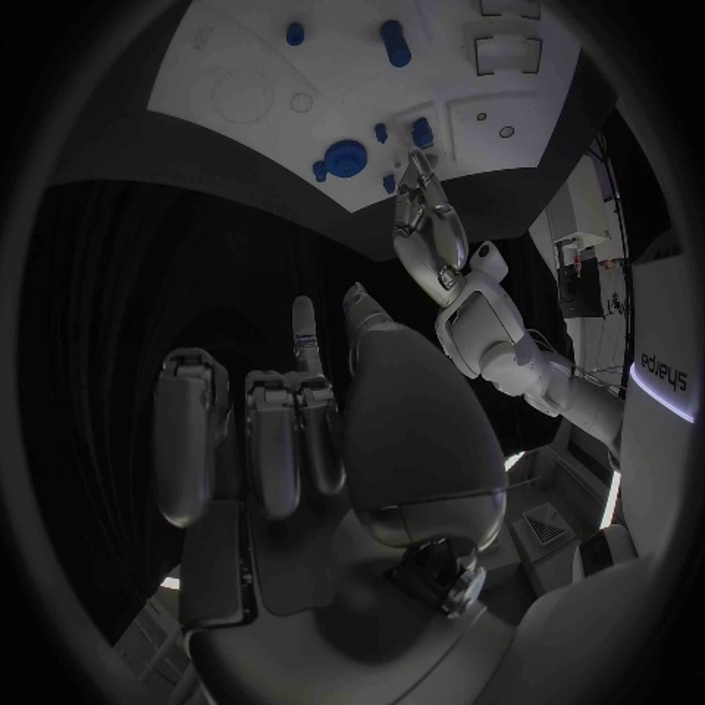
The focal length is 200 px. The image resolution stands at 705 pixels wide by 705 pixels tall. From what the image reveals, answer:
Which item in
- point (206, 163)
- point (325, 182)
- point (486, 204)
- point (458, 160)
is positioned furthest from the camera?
point (486, 204)

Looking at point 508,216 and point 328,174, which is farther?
point 508,216

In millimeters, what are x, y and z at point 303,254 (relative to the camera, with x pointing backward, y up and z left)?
(-837, 351, 201)

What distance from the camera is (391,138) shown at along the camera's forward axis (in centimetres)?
20.6

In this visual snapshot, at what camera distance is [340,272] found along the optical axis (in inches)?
40.25

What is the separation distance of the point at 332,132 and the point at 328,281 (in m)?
0.84

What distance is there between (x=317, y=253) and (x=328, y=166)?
726mm

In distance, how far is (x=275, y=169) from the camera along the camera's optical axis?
23.9 centimetres

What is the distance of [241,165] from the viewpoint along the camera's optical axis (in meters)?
0.21

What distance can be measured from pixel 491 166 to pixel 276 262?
722 mm

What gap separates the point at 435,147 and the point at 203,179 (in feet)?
1.13

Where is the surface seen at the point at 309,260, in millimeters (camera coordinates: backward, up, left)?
(-873, 340, 181)

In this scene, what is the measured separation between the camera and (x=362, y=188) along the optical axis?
326 mm

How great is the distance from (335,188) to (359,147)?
11.3 cm

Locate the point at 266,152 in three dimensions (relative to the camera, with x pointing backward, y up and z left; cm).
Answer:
(-19.9, 21.4, 10.9)

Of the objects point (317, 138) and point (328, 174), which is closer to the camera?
point (317, 138)

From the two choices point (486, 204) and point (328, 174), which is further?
point (486, 204)

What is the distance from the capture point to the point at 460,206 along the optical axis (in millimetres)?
384

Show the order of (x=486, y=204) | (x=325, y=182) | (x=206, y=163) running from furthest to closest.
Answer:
(x=486, y=204), (x=325, y=182), (x=206, y=163)

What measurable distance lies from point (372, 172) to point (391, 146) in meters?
0.06

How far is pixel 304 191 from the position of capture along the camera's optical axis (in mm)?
312

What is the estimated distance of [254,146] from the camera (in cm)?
18.3

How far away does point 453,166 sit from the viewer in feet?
0.82
